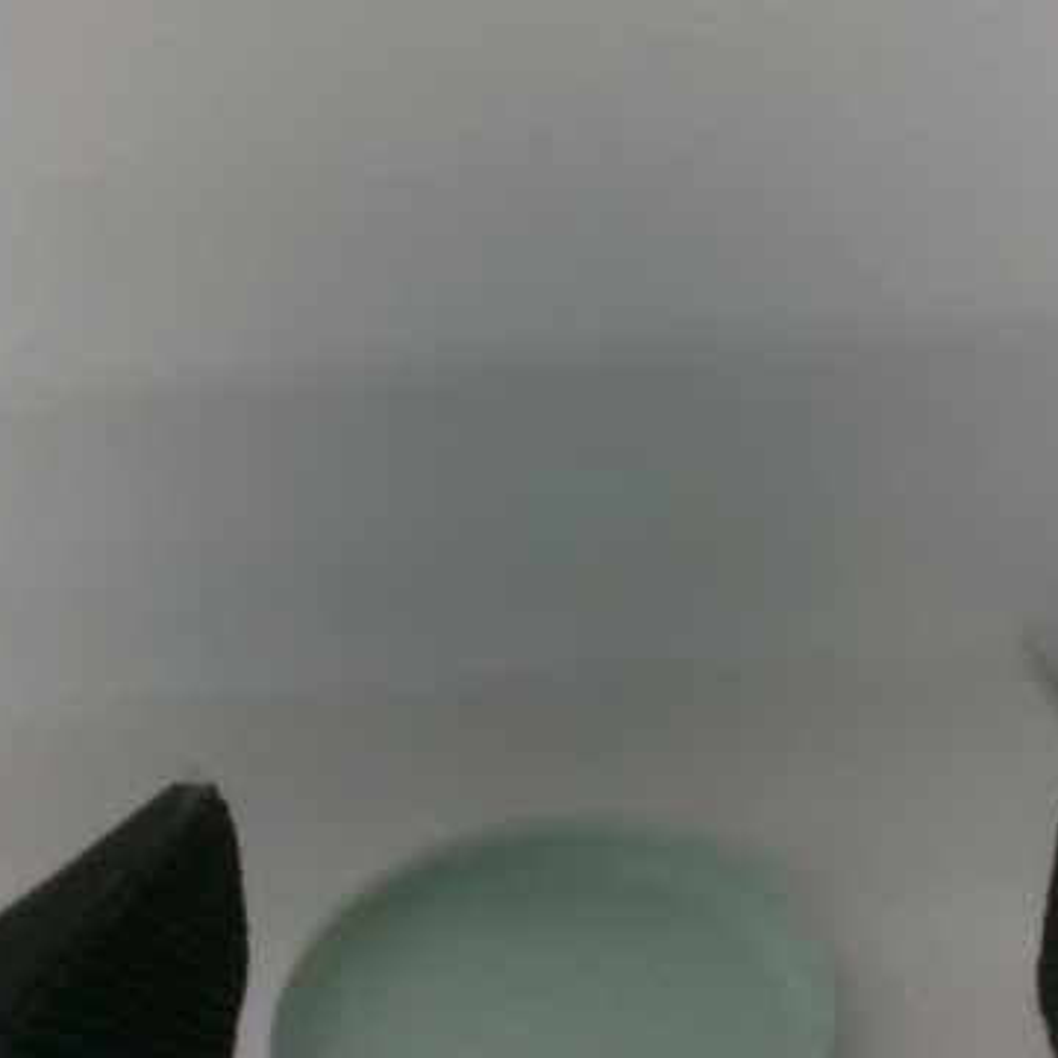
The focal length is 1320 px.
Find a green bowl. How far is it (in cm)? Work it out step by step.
Pixel: (553, 941)
Edge pixels: (315, 940), (824, 940)
Size in pixels = 824 - 315 = 509 px
Physical size ≈ 19.3 cm
Depth = focal length * physical size / size in pixels = 1320 * 19.3 / 509 = 50.1 cm
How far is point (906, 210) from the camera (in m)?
0.592
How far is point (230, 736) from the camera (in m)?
0.680
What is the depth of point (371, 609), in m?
0.666
